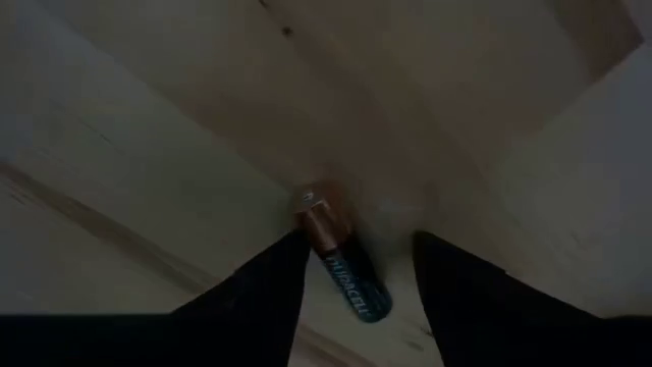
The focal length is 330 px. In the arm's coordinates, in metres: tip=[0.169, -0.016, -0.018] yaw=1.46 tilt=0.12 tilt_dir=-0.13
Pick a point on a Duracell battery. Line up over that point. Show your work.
Duracell battery: pixel (324, 219)
Where the gripper would land: (360, 241)
Error right in the picture ≈ -0.011 m
Error up in the picture ≈ 0.016 m
Picture right, in the arm's axes = (cos(yaw), sin(yaw)) = (cos(1.46), sin(1.46)) = (0.111, 0.994)
Picture up, in the arm's axes = (-sin(yaw), cos(yaw)) = (-0.994, 0.111)
Move = error right × picture right + error up × picture up = -0.011 × (0.111, 0.994) + 0.016 × (-0.994, 0.111) = (-0.017, -0.009) m
Target = tip + move = (0.169, -0.016) + (-0.017, -0.009) = (0.152, -0.025) m
Length of the move = √((-0.017)² + (-0.009)²) = 0.019 m
Lined up to begin with (within 0.02 m)? 0.019 < 0.02, so yes
